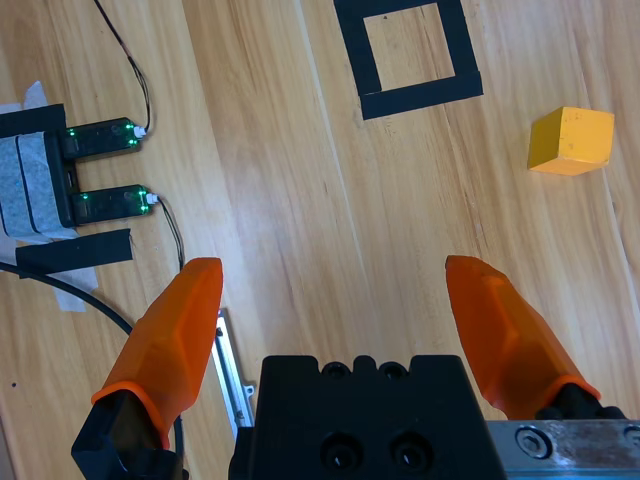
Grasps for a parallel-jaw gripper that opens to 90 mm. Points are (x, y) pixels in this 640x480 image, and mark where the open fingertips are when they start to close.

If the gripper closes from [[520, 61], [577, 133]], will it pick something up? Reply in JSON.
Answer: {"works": false, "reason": "finger_hits_object"}

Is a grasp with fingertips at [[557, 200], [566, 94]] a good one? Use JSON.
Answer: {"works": true}

